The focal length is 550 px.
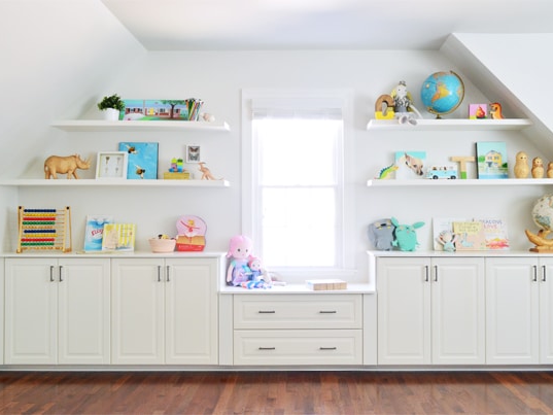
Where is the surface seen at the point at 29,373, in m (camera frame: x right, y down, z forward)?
(-1.81, 1.21, 4.11)

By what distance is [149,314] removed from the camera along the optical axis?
404cm

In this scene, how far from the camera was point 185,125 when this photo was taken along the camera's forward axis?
13.8 feet

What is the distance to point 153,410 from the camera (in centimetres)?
332

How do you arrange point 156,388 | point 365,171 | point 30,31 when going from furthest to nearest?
point 365,171 > point 156,388 > point 30,31

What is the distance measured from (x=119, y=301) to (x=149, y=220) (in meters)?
0.73

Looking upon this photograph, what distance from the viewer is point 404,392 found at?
3568 millimetres

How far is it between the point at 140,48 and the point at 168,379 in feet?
8.24

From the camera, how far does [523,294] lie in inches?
155

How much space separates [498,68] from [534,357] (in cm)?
213

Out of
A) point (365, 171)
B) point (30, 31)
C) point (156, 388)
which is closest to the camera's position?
point (30, 31)

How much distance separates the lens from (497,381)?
3.77 meters

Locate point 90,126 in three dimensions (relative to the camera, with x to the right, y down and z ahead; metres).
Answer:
(-1.40, -0.61, 4.21)

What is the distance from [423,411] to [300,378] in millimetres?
956

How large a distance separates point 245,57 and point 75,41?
4.55ft

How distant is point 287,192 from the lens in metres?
4.50

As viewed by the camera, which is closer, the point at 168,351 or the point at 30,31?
the point at 30,31

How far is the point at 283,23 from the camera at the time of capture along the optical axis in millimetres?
3805

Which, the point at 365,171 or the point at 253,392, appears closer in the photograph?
the point at 253,392

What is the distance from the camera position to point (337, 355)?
3.98 metres

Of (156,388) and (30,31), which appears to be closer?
(30,31)

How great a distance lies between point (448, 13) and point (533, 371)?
263cm

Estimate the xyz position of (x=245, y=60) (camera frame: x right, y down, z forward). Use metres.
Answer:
(-0.25, -1.19, 4.49)
